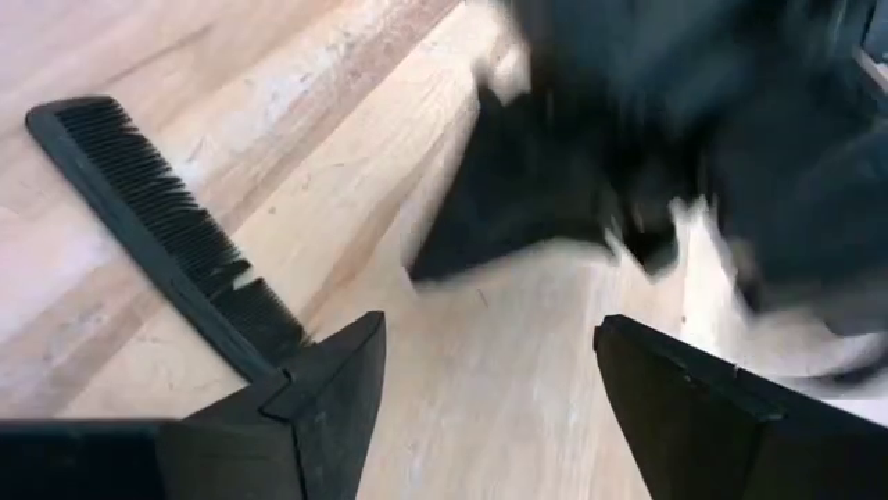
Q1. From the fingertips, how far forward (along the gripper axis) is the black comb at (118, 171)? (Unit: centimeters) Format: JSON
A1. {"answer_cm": 5.7}

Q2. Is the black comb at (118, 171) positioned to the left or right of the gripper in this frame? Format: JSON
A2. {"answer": "left"}

